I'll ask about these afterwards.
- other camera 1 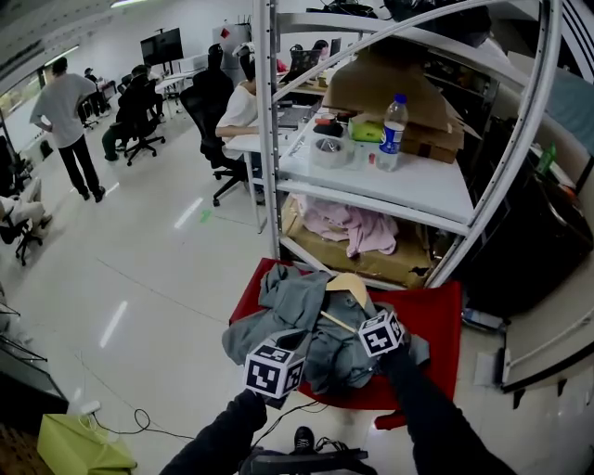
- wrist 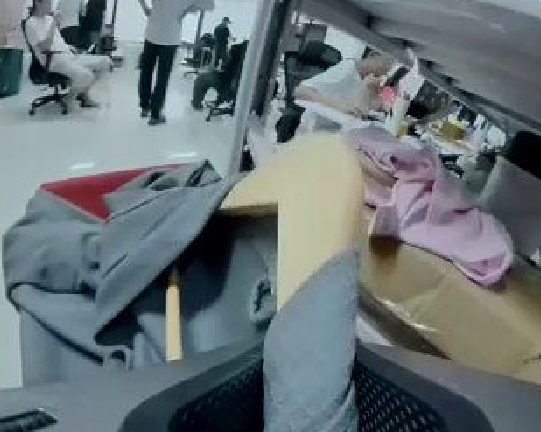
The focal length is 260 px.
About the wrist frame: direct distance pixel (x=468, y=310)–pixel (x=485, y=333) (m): 0.032
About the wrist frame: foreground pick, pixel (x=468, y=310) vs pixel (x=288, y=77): pixel (x=468, y=310)
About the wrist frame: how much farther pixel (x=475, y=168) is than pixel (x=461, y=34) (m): 0.972
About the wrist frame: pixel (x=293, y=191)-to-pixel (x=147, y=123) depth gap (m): 2.770
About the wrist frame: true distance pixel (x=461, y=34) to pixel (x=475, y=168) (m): 1.335
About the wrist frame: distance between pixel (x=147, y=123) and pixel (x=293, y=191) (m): 3.291
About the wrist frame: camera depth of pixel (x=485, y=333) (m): 0.211
